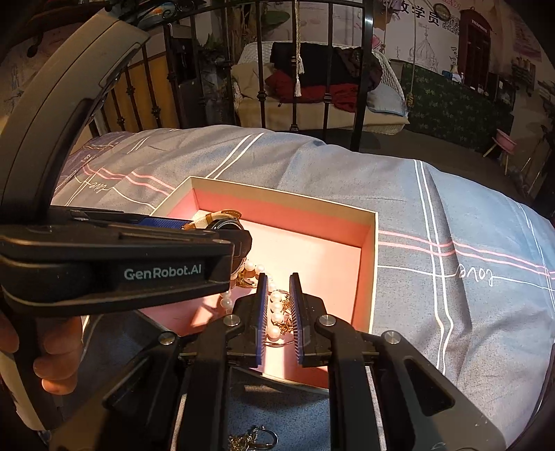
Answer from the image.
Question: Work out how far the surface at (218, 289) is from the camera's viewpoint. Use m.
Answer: 0.07 m

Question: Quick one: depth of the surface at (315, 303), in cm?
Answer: 9 cm

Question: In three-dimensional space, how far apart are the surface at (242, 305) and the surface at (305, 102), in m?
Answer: 1.23 m

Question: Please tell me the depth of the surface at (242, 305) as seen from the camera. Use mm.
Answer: 89 mm

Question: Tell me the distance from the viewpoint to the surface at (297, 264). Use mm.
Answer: 196 mm

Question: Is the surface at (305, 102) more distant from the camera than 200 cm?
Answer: no

